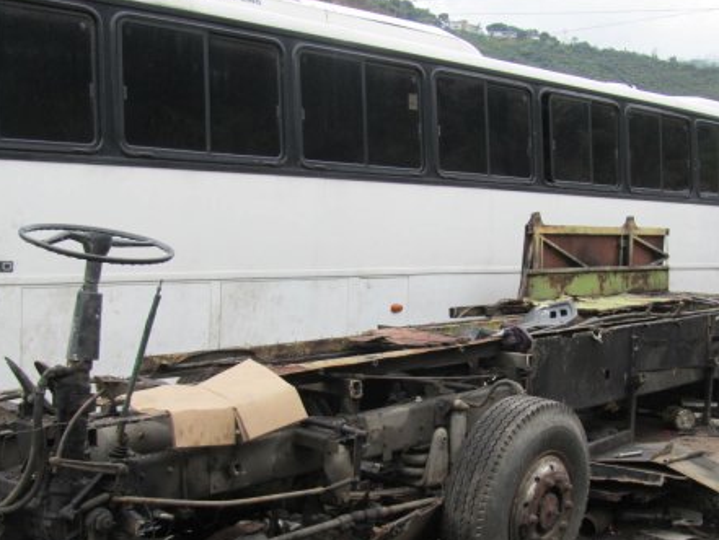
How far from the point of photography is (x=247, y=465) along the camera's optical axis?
145 inches

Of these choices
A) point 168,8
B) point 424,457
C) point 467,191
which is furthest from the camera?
point 467,191

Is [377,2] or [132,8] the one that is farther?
[377,2]

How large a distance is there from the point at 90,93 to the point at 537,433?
370cm

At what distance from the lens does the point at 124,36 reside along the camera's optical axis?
20.9 ft

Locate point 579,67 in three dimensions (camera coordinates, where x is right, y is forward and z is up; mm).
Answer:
(15930, 68214, 14605)

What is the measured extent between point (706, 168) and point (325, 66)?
6.44 meters

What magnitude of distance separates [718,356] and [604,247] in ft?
6.11

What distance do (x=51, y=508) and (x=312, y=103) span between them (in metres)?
4.82

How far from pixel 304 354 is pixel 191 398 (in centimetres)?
121

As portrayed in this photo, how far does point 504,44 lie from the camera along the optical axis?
7380cm

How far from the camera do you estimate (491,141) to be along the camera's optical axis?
8929 mm

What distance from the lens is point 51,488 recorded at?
10.3ft

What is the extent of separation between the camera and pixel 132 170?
640 cm

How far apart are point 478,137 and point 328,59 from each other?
6.13 feet

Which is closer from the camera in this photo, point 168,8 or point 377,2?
point 168,8

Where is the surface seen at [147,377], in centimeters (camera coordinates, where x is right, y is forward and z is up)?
(-96, 430, -49)

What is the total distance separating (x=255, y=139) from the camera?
708 cm

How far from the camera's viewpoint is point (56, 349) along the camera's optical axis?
6.04 meters

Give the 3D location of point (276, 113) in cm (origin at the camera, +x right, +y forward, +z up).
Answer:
(-62, 722, 118)

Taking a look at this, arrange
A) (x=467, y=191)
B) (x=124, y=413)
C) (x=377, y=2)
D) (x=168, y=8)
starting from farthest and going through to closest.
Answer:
(x=377, y=2) → (x=467, y=191) → (x=168, y=8) → (x=124, y=413)

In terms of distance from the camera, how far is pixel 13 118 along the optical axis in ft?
19.2

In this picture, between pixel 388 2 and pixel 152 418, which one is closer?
pixel 152 418
